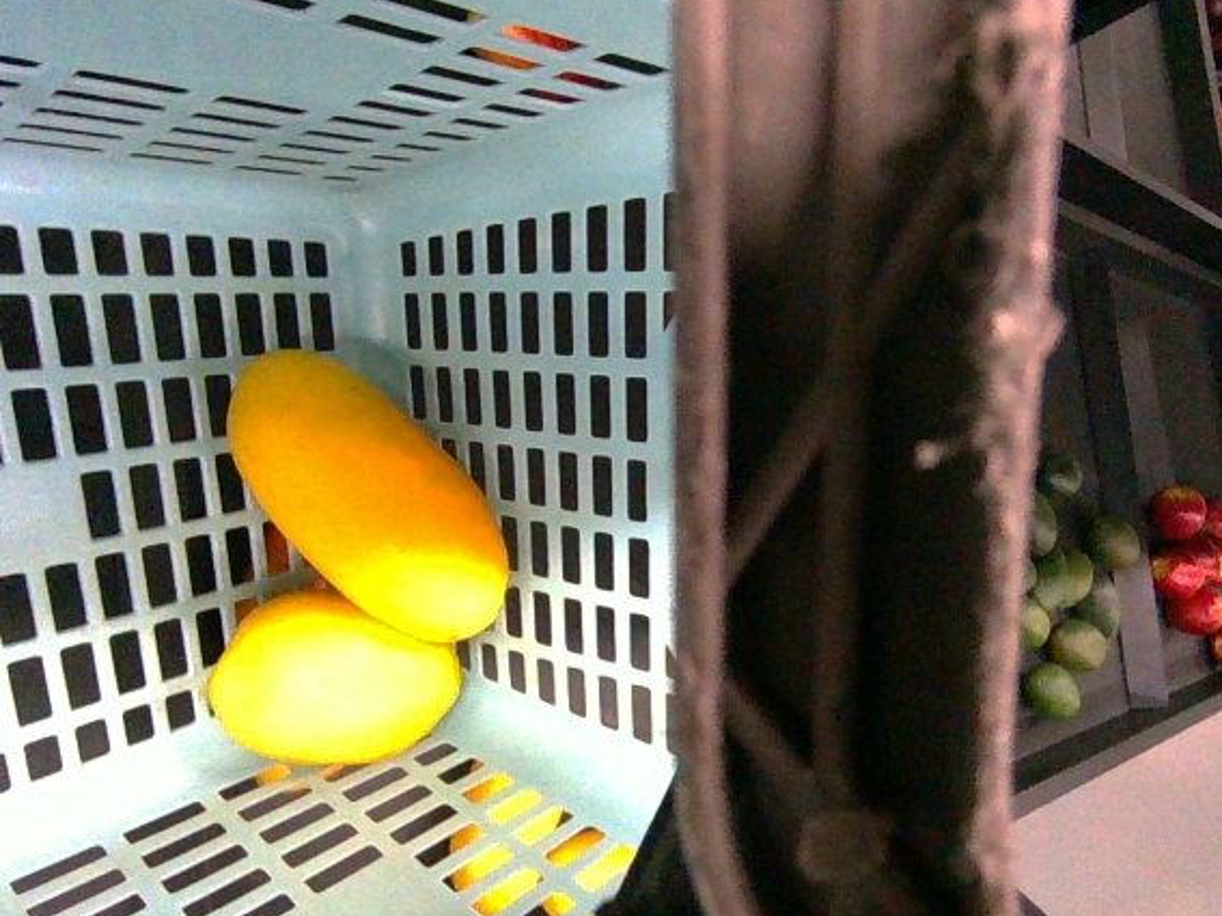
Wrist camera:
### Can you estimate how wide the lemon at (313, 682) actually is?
7.1cm

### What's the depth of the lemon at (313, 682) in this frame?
27.6cm

